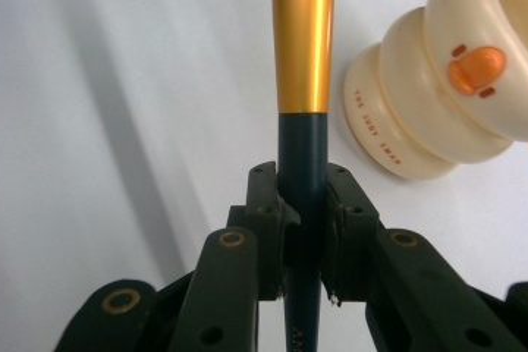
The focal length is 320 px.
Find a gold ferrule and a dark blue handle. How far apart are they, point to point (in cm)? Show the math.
Gold ferrule: pixel (302, 50), depth ~ 6.6 cm
Dark blue handle: pixel (302, 182), depth ~ 7.7 cm
Difference across the image ~ 2.8 cm
Depth difference = 7.7 - 6.6 = 1.1 cm
Straight-line distance = sqrt(difference across the image**2 + depth difference**2) = sqrt(2.8**2 + 1.1**2) = 3.0 cm
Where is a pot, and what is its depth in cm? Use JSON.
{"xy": [442, 96], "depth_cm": 15.8}
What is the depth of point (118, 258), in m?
0.13
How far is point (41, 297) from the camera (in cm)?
11.4
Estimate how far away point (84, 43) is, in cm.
15.1
